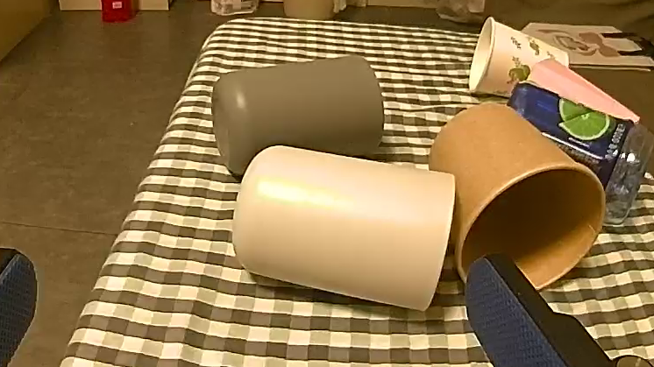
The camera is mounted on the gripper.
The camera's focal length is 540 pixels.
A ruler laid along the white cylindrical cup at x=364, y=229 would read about 100 millimetres.
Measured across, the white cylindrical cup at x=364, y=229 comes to 65 millimetres.
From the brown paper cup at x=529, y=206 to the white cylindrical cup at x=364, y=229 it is 139 millimetres.
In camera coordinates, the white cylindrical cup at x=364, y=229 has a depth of 232 millimetres.
